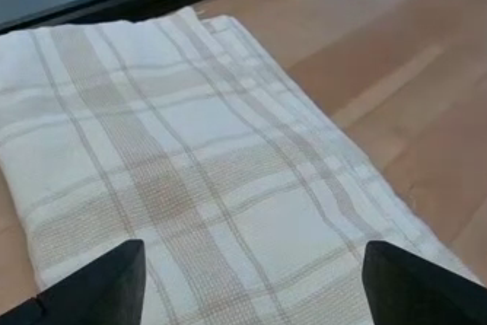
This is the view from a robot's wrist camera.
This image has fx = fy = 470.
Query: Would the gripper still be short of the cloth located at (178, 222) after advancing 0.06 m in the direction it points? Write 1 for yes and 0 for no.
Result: 1
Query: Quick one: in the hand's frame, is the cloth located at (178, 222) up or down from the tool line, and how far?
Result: down by 0.036 m
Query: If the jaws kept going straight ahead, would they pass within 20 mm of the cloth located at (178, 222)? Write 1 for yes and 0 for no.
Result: 0
